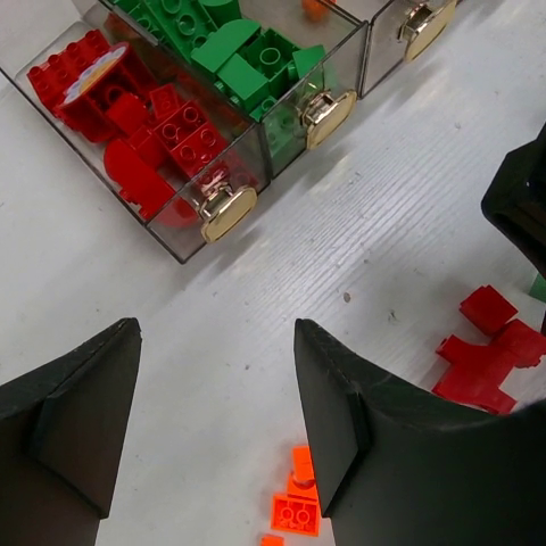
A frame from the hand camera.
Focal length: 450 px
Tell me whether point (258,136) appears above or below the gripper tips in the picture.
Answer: Point (258,136) appears above the gripper tips in the picture.
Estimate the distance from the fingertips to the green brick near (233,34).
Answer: Distance is 8.4 in.
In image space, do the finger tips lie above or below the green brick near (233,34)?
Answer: The finger tips appear below the green brick near (233,34) in the camera image.
